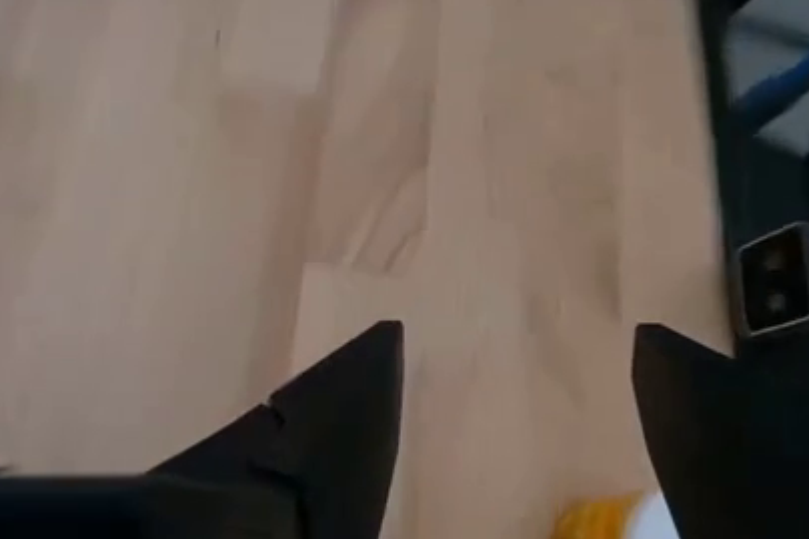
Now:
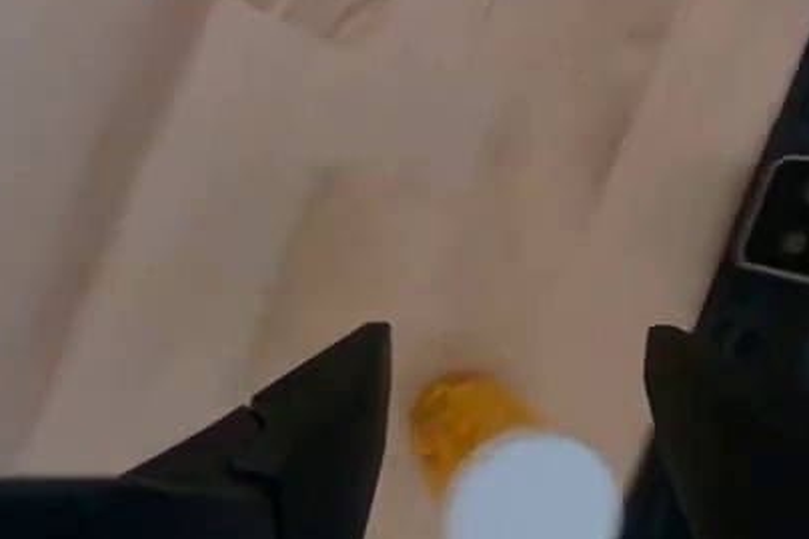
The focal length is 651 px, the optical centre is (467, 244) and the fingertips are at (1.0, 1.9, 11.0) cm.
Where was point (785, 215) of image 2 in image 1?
[762, 286]
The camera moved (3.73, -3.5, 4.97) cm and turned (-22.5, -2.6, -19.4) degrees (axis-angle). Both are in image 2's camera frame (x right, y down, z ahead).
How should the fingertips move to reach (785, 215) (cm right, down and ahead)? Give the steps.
In image 1: (762, 286)
Lens distortion: small
With the camera's turn undone = (762, 286) rotated by (22.5, 2.6, 19.4) degrees = (817, 135)
Shift in y = 135 − 215 = -80 px
Pixels from centre = 135 − 244 = -109 px
Depth = (focal length × move down − pixels from centre × move ahead) ÷ shift = (651 × (-3.5) − (-109) × 4.97) ÷ (-80) = (-2278.5 − (-541.73)) ÷ (-80) = -1736.77 ÷ (-80) = 21.7 cm
Right of the camera ≈ 10.8 cm
Down from the camera ≈ -1.0 cm
Offset = (right, down, depth) − fingertips = (10.8, -1.0, 21.7) − (1.0, 1.9, 11.0) = (9.8, -2.9, 10.7) cm
Between the fingers? no
